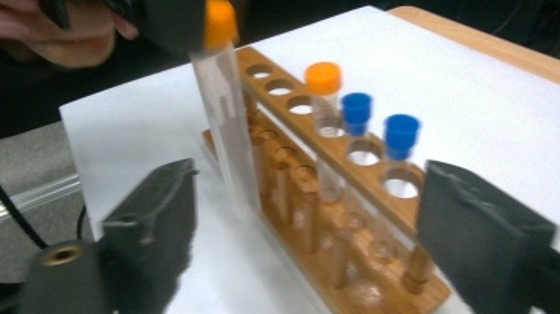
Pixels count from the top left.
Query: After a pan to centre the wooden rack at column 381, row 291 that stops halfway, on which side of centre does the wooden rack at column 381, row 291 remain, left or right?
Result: right
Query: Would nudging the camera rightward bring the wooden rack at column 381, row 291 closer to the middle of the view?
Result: yes
